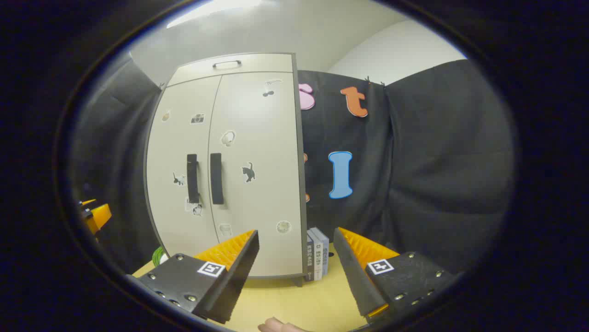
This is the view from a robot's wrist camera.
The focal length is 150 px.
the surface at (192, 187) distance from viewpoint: 31.2 centimeters
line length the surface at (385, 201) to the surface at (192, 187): 111.5 centimeters
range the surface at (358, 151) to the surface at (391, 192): 41.1 centimeters
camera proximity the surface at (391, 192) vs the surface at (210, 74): The surface at (210, 74)
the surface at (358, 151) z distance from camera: 91.6 centimeters
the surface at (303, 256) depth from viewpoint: 43.5 centimeters
